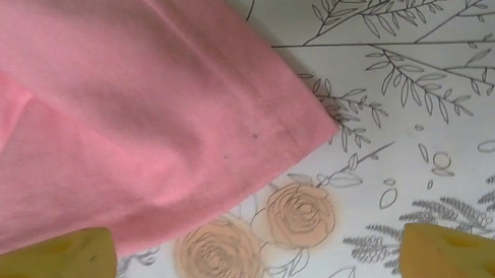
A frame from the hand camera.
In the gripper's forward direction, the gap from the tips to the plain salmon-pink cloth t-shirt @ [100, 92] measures 7.5 cm.
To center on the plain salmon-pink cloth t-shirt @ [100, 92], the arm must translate left.
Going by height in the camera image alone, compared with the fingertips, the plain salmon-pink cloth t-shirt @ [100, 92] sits higher.
